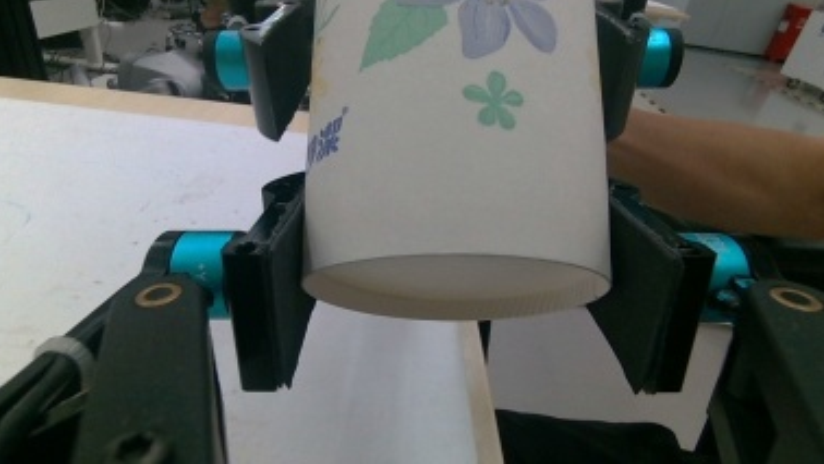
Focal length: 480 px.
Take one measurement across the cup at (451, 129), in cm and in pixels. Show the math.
Actual size ≈ 5.3 cm
Opposite edges: (310, 129), (602, 129)
Apparent size = 602 - 310 = 292 px
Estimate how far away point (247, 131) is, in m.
0.525
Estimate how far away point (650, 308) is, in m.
0.077
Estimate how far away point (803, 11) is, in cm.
428.8
